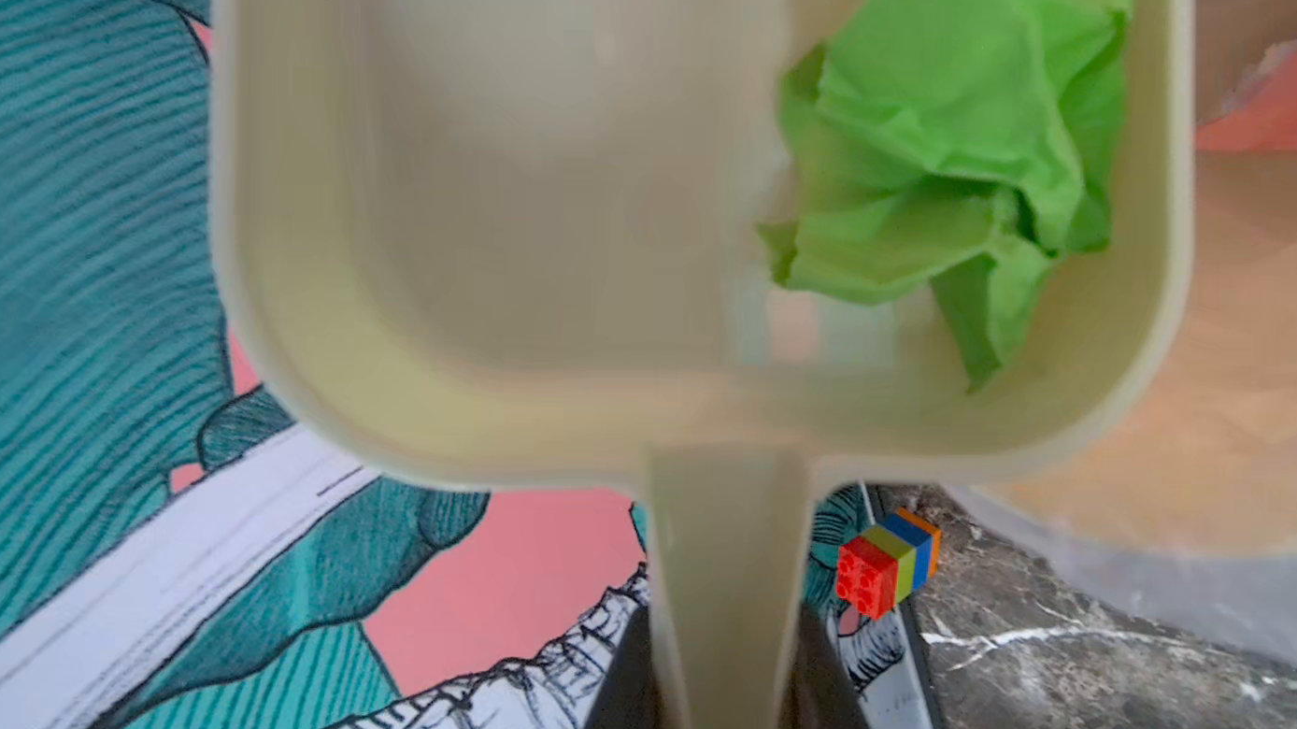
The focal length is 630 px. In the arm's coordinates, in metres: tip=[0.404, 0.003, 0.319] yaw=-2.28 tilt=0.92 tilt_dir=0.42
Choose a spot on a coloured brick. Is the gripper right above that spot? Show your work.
Coloured brick: pixel (889, 562)
Spot straight below the gripper: (1215, 341)
Offset right in the image ≈ -0.145 m
Offset up in the image ≈ -0.147 m
Image right, in the arm's axes = (cos(yaw), sin(yaw)) = (cos(-2.28), sin(-2.28)) = (-0.651, -0.759)
Image up, in the arm's axes = (-sin(yaw), cos(yaw)) = (0.759, -0.651)
Move = offset right × image right + offset up × image up = -0.145 × (-0.651, -0.759) + (-0.147) × (0.759, -0.651) = (-0.017, 0.206) m
Target = tip + move = (0.404, 0.003) + (-0.017, 0.206) = (0.387, 0.209) m
Length of the move = √((-0.017)² + 0.206²) = 0.207 m
Lined up (within 0.02 m)? 0.207 ≥ 0.02, so no
